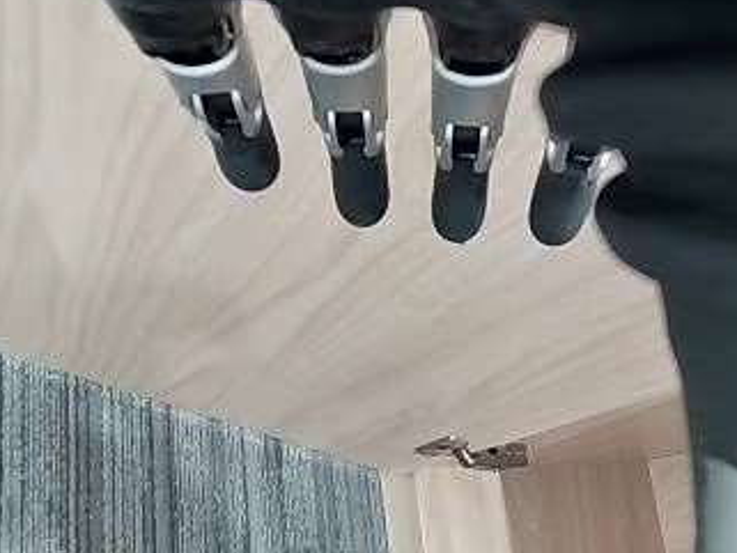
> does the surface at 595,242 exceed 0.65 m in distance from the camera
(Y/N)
N
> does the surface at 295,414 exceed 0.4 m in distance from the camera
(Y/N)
Y
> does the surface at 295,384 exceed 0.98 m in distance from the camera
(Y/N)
N
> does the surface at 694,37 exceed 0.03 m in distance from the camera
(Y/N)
Y
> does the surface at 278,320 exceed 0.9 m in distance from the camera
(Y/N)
N
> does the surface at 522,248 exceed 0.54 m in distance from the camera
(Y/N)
N
